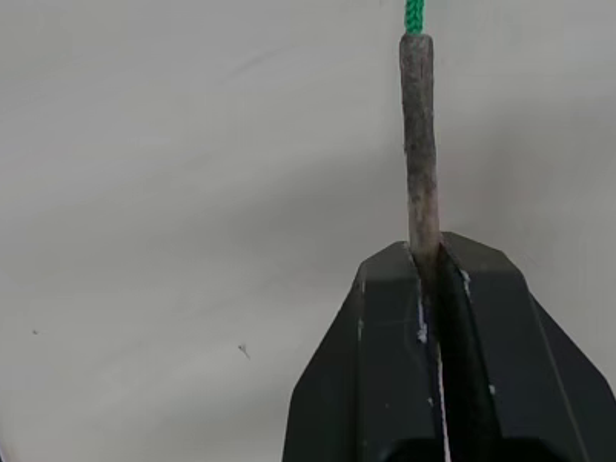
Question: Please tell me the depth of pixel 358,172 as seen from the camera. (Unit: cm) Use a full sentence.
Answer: The range from the camera to pixel 358,172 is 11.2 centimeters.

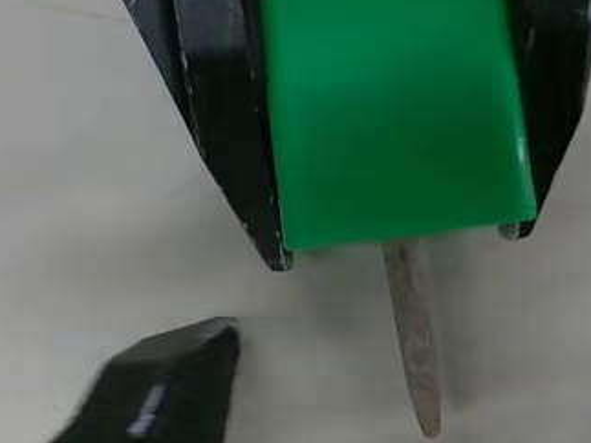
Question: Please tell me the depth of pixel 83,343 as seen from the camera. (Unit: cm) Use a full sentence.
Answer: The range from the camera to pixel 83,343 is 10.1 centimeters.

